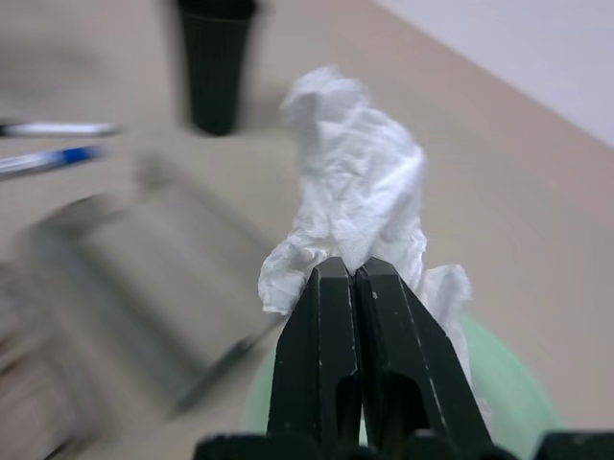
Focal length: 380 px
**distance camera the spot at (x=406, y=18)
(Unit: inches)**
26.4 inches

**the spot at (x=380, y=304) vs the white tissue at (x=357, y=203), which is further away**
The white tissue at (x=357, y=203)

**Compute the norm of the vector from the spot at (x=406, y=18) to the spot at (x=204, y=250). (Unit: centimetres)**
61.7 centimetres

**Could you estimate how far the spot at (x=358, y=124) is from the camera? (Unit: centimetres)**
11.0 centimetres

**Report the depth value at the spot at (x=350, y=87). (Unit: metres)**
0.110 metres

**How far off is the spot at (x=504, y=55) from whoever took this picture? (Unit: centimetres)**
58.3 centimetres

